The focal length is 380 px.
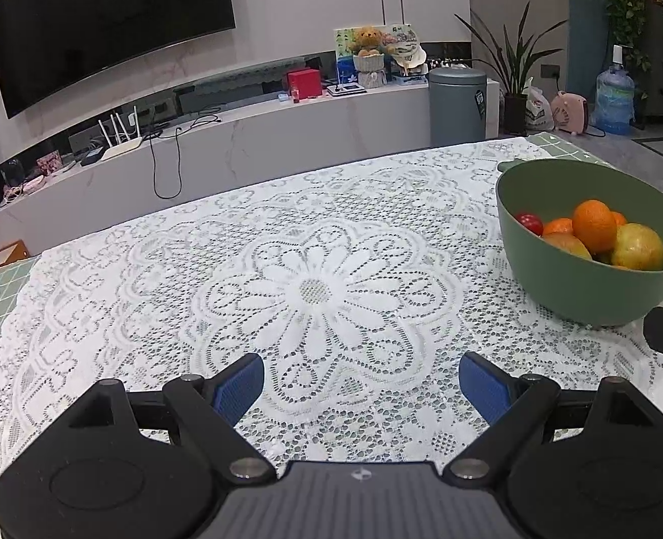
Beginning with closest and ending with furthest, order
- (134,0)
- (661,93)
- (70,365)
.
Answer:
(70,365) < (134,0) < (661,93)

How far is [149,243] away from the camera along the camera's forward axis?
47.7cm

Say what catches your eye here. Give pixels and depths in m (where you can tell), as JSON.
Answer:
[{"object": "bowl", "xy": [596, 285], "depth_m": 0.210}, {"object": "lace flower", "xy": [319, 290]}]

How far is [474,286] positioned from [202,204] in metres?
0.41

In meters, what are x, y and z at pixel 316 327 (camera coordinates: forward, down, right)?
(0.312, 0.048, -0.013)

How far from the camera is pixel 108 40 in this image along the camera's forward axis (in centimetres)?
120.0

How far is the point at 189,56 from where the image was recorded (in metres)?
1.44

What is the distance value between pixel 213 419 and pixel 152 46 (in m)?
1.74

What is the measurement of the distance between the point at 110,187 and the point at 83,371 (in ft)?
4.67

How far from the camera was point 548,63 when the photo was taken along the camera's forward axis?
1.79 meters

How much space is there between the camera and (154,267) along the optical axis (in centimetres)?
42.5

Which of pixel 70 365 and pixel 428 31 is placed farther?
pixel 428 31

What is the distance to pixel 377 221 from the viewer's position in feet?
1.42

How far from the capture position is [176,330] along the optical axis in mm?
331

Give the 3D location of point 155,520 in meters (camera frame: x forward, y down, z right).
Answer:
(0.043, 0.038, -0.028)

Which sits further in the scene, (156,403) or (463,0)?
(463,0)

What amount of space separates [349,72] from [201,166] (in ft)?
2.69

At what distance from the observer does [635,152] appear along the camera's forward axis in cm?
152.4
